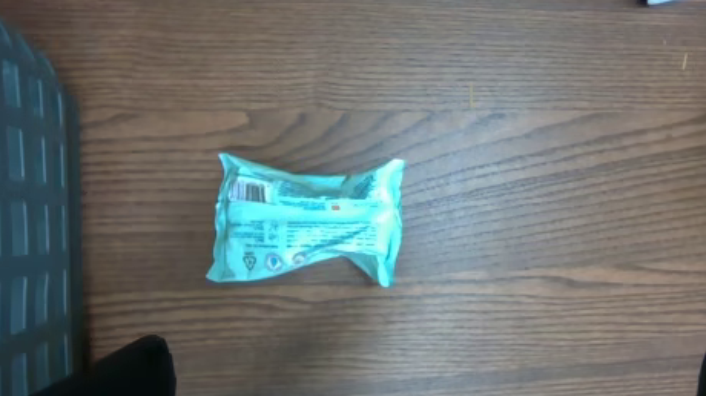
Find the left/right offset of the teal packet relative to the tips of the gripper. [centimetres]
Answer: I'd say 8.6 centimeters to the left.
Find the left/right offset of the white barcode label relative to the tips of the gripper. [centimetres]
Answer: I'd say 11.7 centimeters to the left.
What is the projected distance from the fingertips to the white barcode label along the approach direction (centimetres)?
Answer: About 21.7 centimeters.
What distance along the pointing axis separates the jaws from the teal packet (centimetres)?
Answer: 20.7 centimeters along the approach axis.
